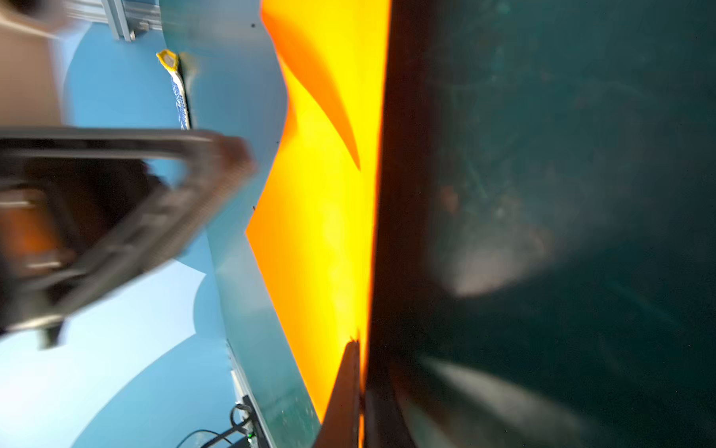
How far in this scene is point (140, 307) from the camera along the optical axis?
58.4cm

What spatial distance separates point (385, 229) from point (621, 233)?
5.4 centimetres

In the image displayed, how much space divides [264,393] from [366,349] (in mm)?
328

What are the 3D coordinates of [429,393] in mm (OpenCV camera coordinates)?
(22, 49, 86)

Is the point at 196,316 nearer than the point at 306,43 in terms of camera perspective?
No

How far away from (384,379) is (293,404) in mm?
198

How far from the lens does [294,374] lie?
0.213 m

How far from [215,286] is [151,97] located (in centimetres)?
42.2

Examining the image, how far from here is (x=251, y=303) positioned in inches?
11.91

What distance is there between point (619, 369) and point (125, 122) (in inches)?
29.72

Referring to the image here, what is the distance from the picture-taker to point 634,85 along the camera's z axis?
0.118 feet

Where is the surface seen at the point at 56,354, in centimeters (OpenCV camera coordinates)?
(-57.7, 23.1, 52.2)

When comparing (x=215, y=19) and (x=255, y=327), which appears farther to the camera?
(x=255, y=327)

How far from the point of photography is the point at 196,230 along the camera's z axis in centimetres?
11.8

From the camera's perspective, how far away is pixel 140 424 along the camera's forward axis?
0.605m

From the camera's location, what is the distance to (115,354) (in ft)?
1.868

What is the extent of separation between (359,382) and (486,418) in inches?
1.29

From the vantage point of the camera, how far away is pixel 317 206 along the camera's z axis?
113 millimetres

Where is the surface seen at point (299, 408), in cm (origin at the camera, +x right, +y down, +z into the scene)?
(-4.6, 13.4, 21.8)

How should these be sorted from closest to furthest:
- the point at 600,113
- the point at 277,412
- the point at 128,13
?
the point at 600,113, the point at 277,412, the point at 128,13

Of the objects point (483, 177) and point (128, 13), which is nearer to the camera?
point (483, 177)

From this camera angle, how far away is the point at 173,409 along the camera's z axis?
0.637 meters

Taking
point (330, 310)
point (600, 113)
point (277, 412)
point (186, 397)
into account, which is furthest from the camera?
point (186, 397)
